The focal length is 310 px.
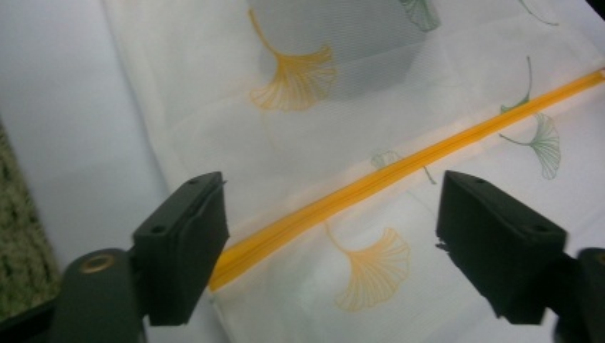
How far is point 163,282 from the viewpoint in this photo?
0.213 feet

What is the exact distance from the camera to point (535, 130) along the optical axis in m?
0.26

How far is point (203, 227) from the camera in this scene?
0.256ft

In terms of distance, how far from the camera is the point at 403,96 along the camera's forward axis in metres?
0.23

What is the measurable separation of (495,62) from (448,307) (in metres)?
0.22

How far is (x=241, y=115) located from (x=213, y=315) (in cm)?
11.5

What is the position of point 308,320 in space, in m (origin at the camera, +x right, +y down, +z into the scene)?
(0.003, 0.080, 0.165)

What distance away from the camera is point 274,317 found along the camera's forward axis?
6.40 inches

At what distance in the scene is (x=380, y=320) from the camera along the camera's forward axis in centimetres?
17.4

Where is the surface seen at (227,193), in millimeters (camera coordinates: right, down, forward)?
(-43, 12, 177)

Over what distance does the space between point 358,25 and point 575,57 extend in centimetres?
23.5

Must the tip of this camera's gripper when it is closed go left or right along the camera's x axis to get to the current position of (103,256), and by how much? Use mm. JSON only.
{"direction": "left", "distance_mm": 50}

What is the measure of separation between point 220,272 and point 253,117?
0.307 ft

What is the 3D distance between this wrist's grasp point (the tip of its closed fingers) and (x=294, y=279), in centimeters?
7.9

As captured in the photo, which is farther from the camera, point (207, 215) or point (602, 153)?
point (602, 153)

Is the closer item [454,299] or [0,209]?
[0,209]

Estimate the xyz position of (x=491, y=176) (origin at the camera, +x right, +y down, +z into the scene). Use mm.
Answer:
(141, 3, 229)

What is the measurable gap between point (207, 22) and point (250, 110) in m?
0.07

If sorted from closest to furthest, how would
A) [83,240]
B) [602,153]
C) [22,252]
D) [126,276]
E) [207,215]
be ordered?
[126,276]
[207,215]
[22,252]
[83,240]
[602,153]

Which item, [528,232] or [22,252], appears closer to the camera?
[528,232]

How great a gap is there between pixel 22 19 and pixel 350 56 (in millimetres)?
207

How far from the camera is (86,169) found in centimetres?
16.3

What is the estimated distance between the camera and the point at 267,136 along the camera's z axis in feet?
0.64

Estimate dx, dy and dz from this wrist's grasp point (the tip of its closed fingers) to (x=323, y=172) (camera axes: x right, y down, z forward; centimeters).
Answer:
(0.3, -0.7, 8.2)

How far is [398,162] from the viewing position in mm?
213

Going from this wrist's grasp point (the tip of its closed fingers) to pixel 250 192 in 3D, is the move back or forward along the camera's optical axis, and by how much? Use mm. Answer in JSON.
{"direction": "forward", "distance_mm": 67}

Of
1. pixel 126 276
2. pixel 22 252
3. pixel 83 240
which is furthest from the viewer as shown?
pixel 83 240
